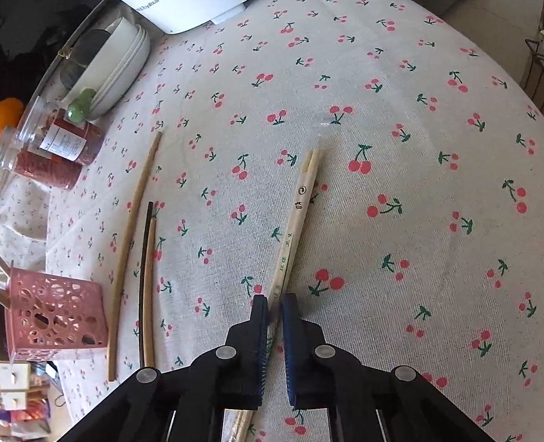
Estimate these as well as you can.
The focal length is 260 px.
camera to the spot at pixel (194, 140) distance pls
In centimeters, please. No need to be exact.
Depth: 19 centimeters.
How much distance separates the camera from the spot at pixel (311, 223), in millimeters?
133 millimeters or so.
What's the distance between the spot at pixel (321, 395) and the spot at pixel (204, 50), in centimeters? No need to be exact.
roughly 30 centimeters
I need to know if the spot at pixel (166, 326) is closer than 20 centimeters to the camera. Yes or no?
yes
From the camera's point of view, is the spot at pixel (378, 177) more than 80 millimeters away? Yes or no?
yes
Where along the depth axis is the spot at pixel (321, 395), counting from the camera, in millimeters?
About 61 millimeters from the camera.
